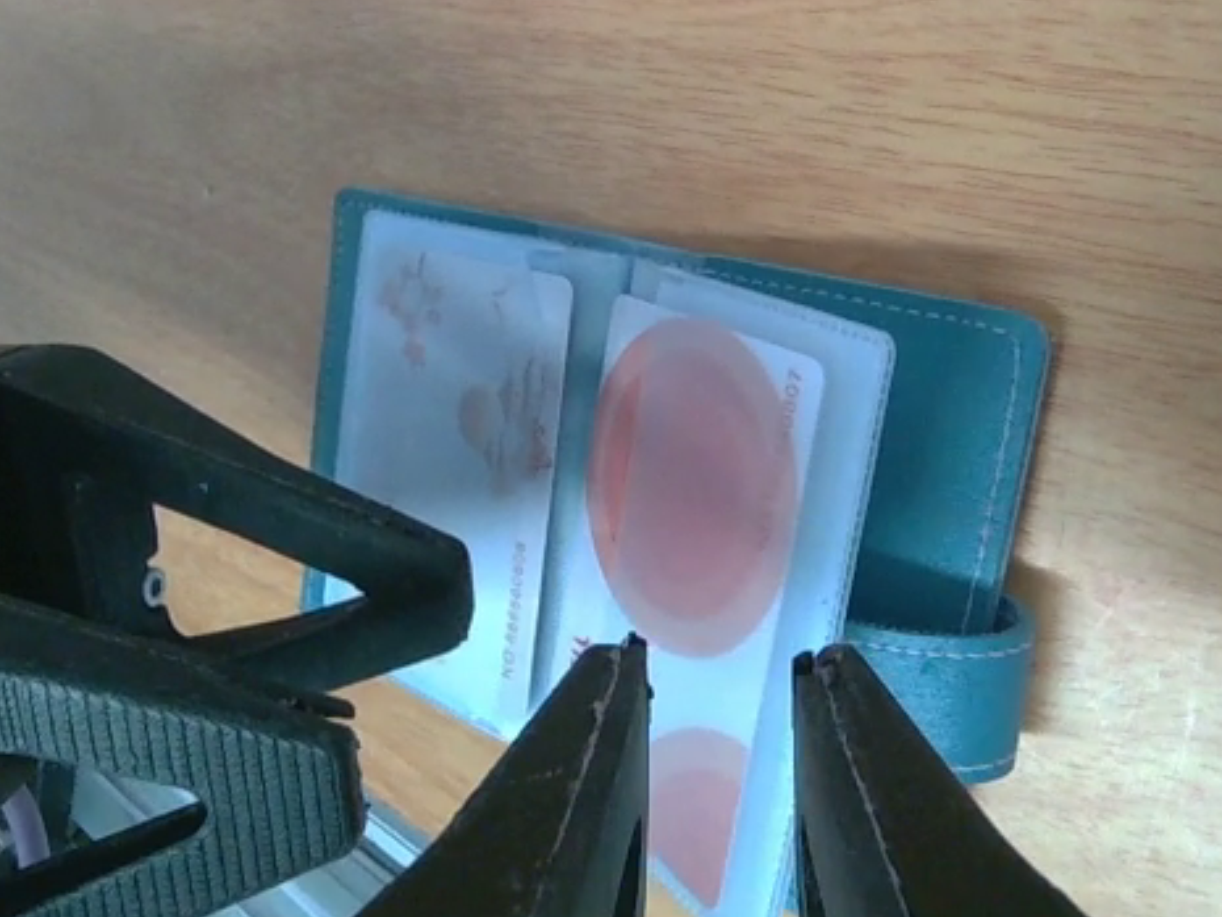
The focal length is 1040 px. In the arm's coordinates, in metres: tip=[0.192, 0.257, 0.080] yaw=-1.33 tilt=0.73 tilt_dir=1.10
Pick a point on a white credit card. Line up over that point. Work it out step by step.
White credit card: at (461, 340)
Spot straight below the gripper: (968, 570)
Error right in the image ≈ -0.097 m
Error up in the image ≈ 0.033 m
Image right, in the arm's axes = (cos(yaw), sin(yaw)) = (cos(-1.33), sin(-1.33)) = (0.238, -0.971)
Image up, in the arm's axes = (-sin(yaw), cos(yaw)) = (0.971, 0.238)
Move = error right × image right + error up × image up = -0.097 × (0.238, -0.971) + 0.033 × (0.971, 0.238) = (0.009, 0.102) m
Goal = tip + move = (0.192, 0.257) + (0.009, 0.102) = (0.201, 0.359) m
Length of the move = √(0.009² + 0.102²) = 0.102 m
Lined up before moving (within 0.02 m)? 0.102 ≥ 0.02, so no
